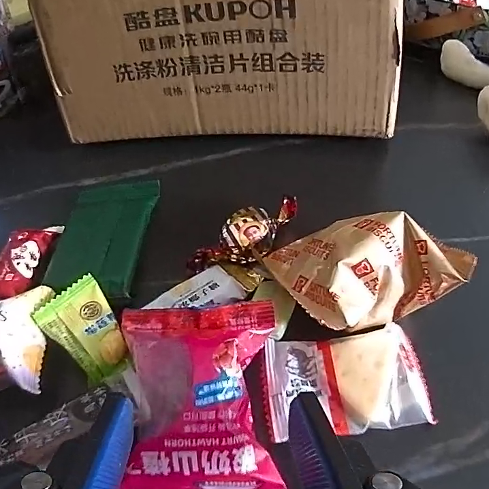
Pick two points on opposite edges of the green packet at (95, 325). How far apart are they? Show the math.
True size ≈ 2.5 cm
Opposite edges: (64, 348), (113, 314)
Apparent size = √((113 - 64)² + (348 - 314)²) = 60 px
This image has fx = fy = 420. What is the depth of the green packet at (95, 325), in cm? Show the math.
Depth = focal length · true size / apparent size = 420 · 2.5 / 60 = 17.5 cm
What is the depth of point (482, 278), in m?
0.17
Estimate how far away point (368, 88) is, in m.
0.22
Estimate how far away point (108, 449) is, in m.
0.09
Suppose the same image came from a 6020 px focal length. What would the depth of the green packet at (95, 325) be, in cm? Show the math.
Depth = focal length · true size / apparent size = 6020 · 2.5 / 60 = 250.8 cm
